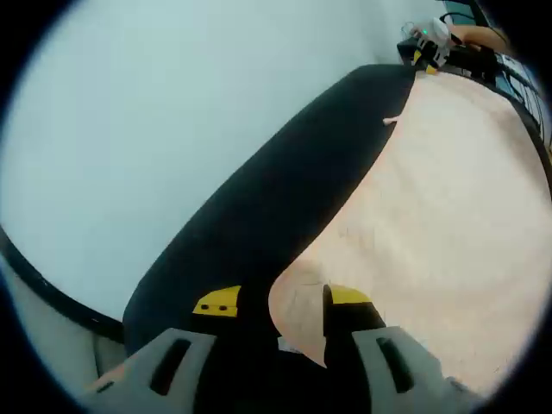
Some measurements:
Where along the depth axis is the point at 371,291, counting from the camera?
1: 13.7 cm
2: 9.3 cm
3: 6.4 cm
1

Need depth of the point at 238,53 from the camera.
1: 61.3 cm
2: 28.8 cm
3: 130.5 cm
2

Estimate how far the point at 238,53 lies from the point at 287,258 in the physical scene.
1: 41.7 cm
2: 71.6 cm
1

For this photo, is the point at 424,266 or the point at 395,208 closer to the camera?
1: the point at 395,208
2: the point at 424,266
2

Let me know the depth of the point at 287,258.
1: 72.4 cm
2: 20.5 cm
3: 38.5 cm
2

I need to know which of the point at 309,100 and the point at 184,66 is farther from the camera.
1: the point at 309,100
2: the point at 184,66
1

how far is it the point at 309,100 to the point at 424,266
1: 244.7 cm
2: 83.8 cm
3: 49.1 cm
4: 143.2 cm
3

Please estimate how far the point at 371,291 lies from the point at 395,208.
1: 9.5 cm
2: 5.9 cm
1

